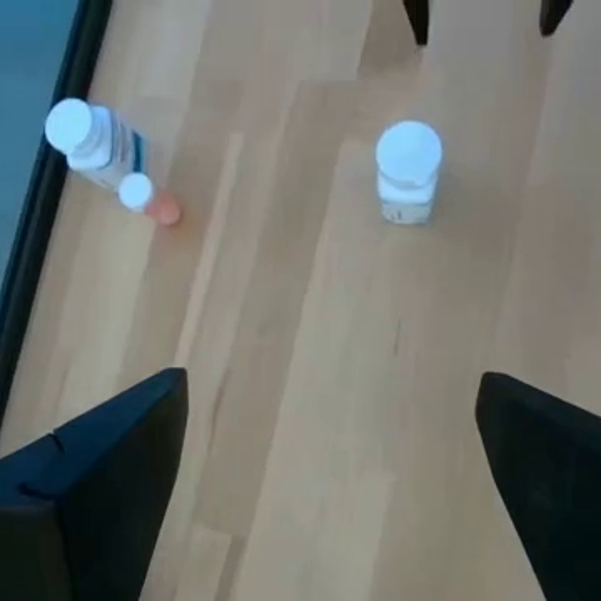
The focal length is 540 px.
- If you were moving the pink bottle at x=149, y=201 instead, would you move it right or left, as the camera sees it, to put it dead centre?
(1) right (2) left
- (1)
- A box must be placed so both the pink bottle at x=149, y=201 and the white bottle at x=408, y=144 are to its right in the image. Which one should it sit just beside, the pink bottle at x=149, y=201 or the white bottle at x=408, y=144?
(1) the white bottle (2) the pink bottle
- (2)
